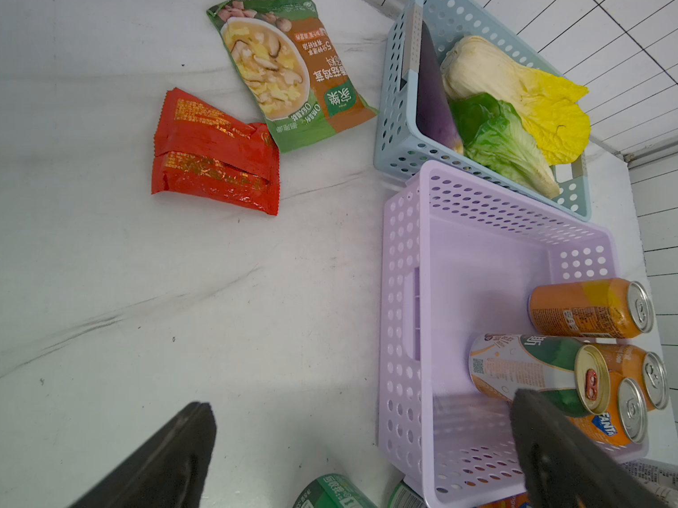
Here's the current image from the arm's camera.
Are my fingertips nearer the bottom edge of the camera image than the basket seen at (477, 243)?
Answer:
yes
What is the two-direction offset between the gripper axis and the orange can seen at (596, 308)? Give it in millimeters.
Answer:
283 millimeters right and 125 millimeters down
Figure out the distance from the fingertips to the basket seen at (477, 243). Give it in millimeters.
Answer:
353 millimeters
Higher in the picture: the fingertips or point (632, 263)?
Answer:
point (632, 263)
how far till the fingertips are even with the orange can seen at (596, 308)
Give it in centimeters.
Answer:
20.4 centimeters
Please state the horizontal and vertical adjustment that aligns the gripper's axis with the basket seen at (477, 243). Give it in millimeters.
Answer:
179 millimeters right and 93 millimeters down
